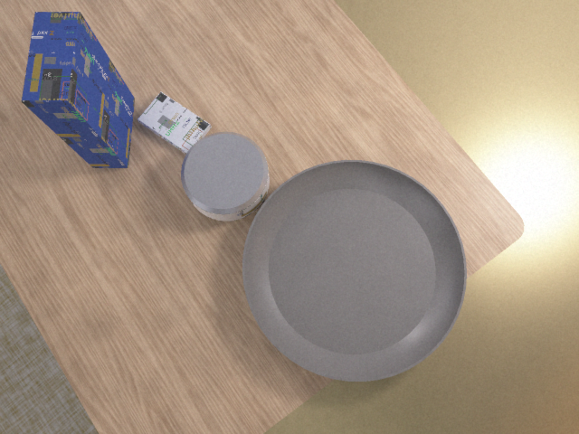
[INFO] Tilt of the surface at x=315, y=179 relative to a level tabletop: 43°
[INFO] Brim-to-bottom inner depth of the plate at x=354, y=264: 0.8 in
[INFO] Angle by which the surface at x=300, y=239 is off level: 0°
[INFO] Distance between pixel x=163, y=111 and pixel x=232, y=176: 4.6 in
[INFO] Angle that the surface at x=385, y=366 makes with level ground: 45°
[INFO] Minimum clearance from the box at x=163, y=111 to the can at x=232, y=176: 0.3 in
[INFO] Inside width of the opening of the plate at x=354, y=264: 8.0 in
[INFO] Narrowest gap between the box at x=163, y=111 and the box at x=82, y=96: 0.3 in
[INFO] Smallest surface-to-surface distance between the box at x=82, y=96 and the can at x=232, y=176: 2.5 in
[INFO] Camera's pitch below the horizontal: 75°
